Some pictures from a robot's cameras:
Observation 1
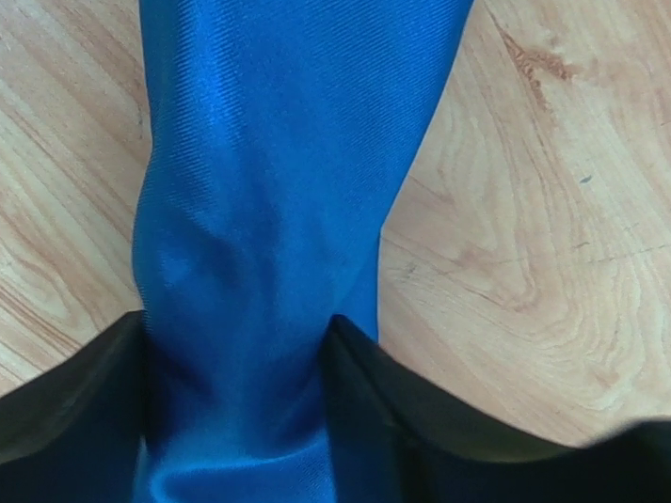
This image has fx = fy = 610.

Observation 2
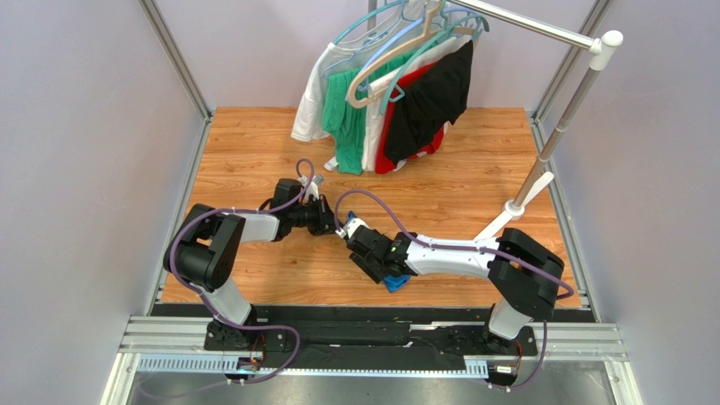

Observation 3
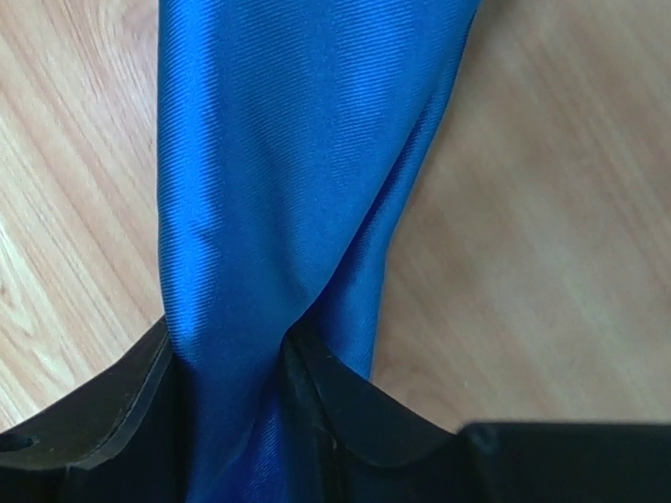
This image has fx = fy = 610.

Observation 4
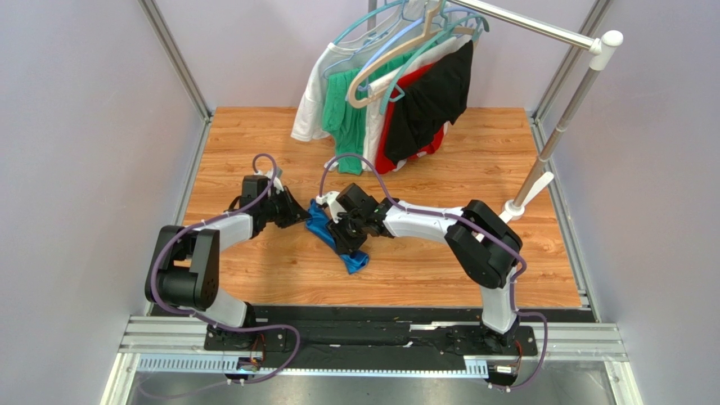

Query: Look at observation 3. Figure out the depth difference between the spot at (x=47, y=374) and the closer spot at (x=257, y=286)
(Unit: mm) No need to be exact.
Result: Roughly 54 millimeters
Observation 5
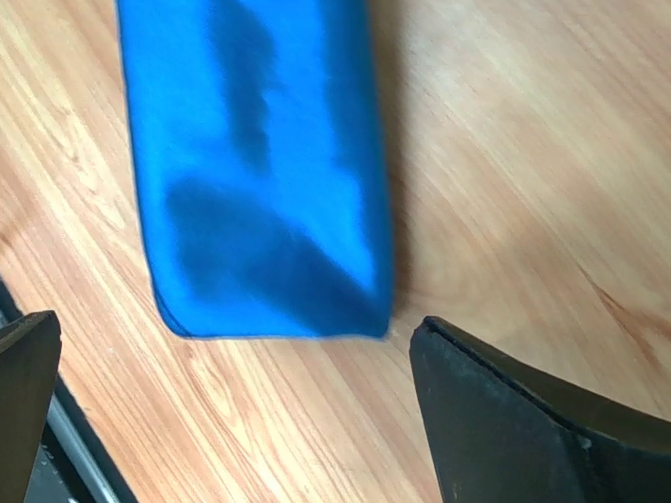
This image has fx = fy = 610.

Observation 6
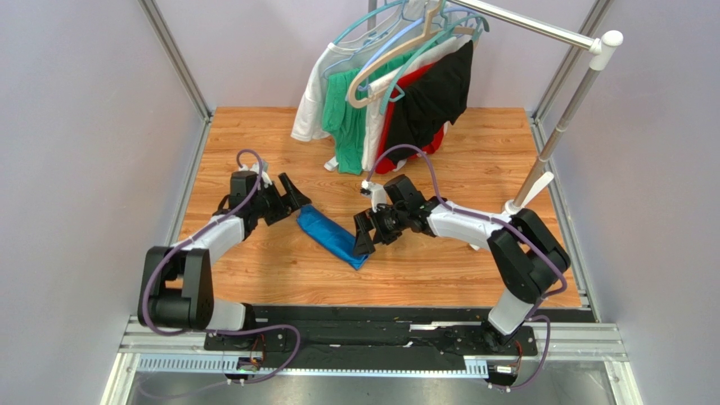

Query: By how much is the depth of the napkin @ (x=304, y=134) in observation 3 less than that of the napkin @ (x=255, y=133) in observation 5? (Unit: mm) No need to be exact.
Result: 41 millimeters
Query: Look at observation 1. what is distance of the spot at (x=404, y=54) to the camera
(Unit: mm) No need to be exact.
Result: Roughly 119 millimeters
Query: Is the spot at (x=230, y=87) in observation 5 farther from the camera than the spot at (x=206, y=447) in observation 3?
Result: Yes
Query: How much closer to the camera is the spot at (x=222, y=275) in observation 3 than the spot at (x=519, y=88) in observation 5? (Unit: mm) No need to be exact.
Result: 42 millimeters
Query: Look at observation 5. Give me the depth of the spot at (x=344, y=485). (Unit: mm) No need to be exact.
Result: Roughly 203 millimeters
